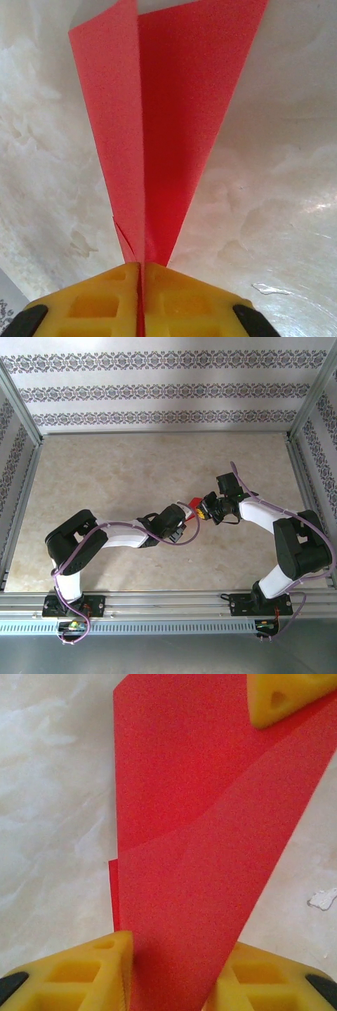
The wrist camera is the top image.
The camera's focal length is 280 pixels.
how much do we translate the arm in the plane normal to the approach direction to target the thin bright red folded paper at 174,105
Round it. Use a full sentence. Lining up the fingers on the thin bright red folded paper at 174,105 means moving them 1 inch right and 2 inches up.
